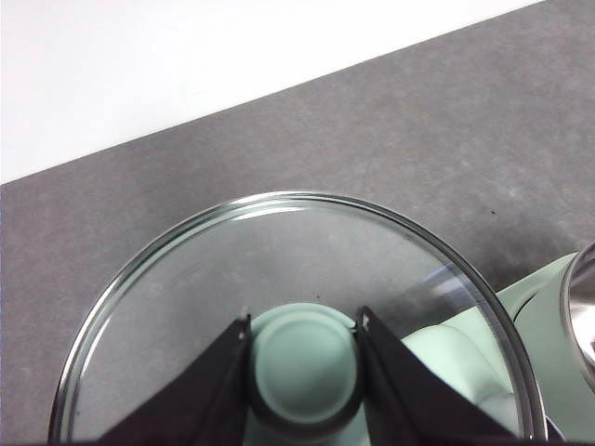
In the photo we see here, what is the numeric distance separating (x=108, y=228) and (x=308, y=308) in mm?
406

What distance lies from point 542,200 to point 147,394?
453 mm

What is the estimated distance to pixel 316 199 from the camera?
172mm

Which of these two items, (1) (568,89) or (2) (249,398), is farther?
(1) (568,89)

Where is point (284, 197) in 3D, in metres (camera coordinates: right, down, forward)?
(-0.008, -0.011, 0.171)

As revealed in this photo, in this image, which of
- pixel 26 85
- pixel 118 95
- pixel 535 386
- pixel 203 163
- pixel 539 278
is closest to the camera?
pixel 535 386

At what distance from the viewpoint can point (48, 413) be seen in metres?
0.354

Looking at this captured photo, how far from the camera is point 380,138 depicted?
533 mm

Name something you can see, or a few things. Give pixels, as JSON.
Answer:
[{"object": "lid", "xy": [185, 297]}]

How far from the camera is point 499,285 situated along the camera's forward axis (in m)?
0.427

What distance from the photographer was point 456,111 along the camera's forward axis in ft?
1.836

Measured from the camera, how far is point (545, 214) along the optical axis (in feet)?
1.554

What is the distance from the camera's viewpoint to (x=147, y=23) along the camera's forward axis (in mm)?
410

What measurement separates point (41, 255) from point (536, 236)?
1.707 ft

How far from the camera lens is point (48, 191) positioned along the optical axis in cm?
47.7

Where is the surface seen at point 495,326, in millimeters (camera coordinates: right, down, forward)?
(67, 36, 149)

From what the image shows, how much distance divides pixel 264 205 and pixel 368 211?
42 millimetres

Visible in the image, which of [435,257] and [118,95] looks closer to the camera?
[435,257]
